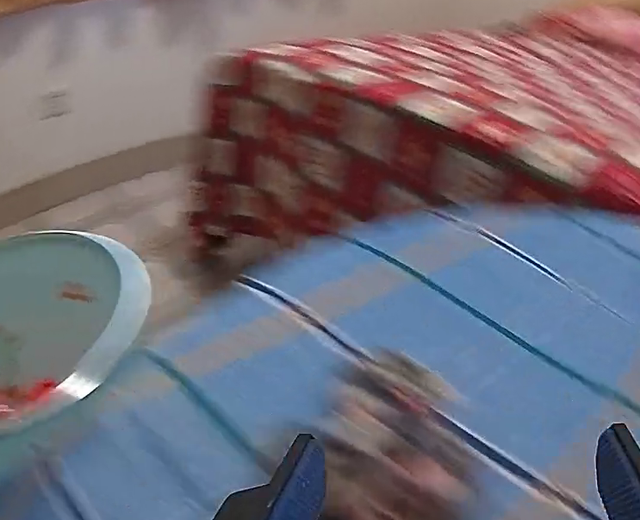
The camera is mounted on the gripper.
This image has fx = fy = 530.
Is the spot at x=97, y=136 in front of the spot at x=258, y=93, as seen from the camera? no
Camera-to-spot at x=466, y=59 range? Reply in plain English. About 1075 mm from the camera.
What's the distance from my viewpoint to the spot at x=588, y=259? Reply in plain English. Somewhere near 349 mm.
